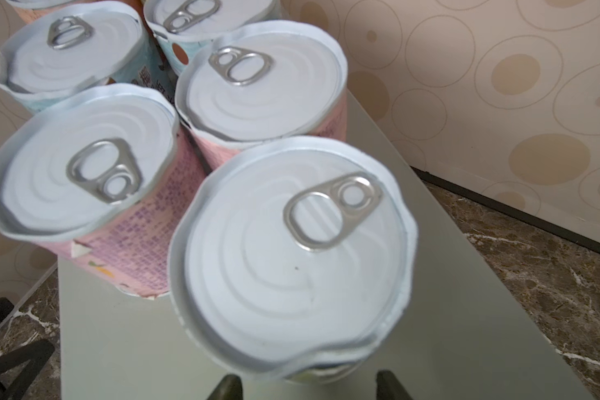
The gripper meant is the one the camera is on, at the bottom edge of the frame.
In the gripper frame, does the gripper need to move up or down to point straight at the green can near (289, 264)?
up
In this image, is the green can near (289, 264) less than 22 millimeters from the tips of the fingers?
no
